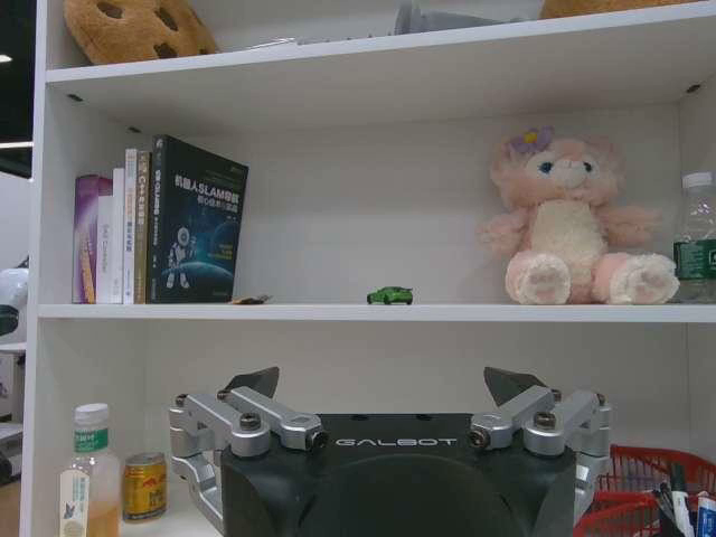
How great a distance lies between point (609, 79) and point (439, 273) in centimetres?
38.1

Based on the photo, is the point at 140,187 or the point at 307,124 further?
the point at 307,124

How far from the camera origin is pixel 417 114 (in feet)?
2.458

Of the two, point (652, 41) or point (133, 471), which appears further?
point (133, 471)

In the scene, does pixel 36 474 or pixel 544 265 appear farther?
pixel 36 474

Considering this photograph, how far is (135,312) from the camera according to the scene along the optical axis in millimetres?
604

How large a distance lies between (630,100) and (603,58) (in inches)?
6.59

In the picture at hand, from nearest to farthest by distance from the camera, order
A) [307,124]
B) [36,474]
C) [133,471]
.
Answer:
[36,474], [133,471], [307,124]

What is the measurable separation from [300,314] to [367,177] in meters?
0.335

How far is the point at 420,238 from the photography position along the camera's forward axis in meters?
0.771

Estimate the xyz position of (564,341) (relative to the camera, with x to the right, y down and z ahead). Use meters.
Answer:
(0.340, 0.112, 0.727)

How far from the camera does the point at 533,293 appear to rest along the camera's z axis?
1.740ft

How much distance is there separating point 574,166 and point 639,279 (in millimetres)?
188

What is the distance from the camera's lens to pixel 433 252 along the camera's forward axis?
0.766 meters

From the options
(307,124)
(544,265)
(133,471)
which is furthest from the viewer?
(307,124)

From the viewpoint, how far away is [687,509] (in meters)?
0.486

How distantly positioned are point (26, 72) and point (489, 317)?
635.2cm

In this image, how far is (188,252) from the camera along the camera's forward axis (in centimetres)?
71.4

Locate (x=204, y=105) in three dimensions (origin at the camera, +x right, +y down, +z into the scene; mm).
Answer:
(-253, -275, 714)

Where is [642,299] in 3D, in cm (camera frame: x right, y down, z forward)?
(33.5, 2.9, 51.6)

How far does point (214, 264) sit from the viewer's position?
0.774m

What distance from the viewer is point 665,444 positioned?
2.278ft

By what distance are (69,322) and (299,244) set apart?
1.270ft
